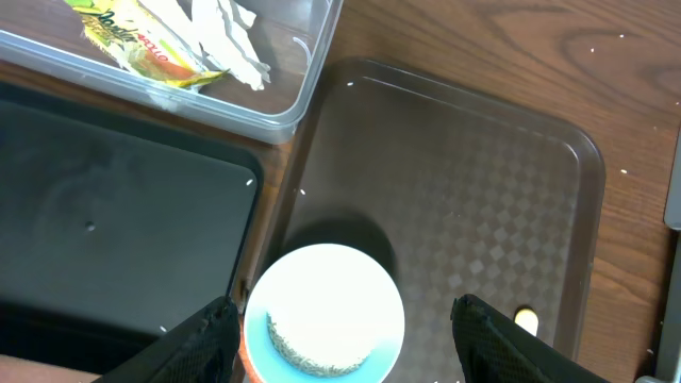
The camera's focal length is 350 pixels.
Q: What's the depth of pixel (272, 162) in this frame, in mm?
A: 315mm
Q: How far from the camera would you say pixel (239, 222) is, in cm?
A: 30.4cm
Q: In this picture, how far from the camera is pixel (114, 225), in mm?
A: 291mm
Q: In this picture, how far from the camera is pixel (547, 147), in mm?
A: 351mm
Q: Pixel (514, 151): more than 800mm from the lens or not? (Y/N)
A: N
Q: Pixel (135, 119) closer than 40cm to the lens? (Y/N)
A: Y
